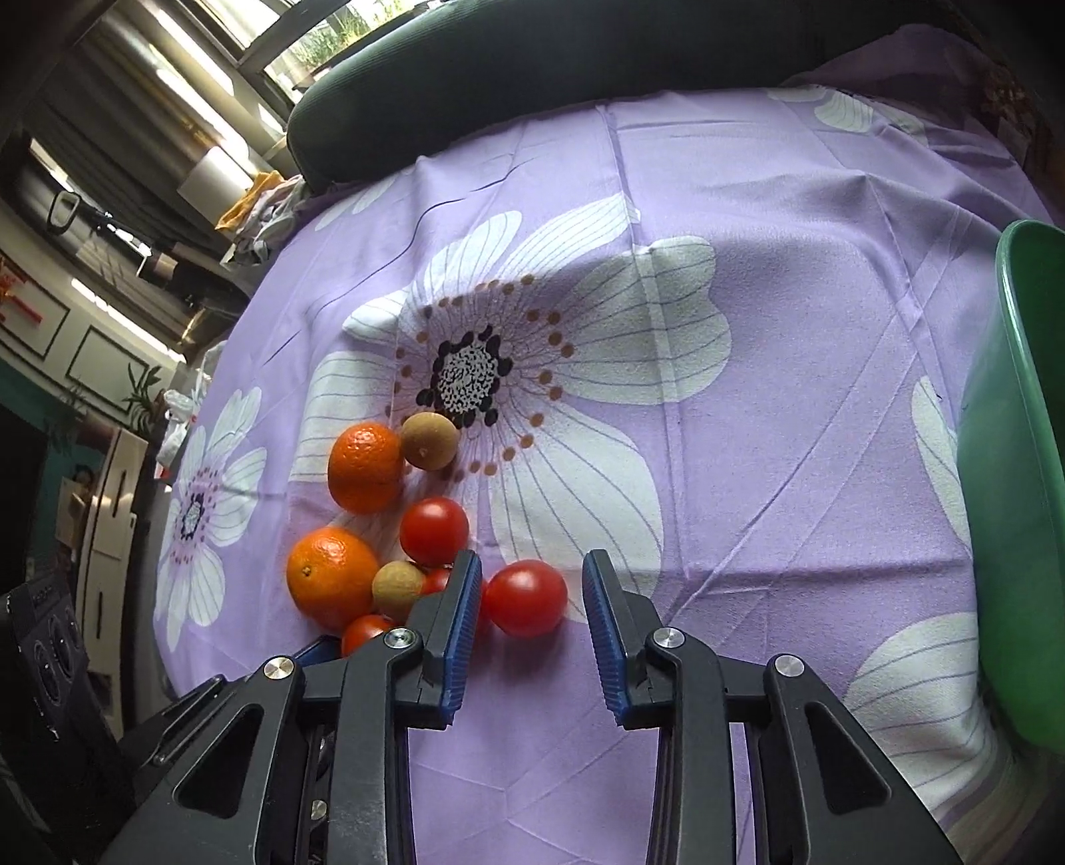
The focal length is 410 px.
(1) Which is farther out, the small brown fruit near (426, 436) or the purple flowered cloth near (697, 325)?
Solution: The small brown fruit lies farther out.
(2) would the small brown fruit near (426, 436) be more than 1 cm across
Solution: yes
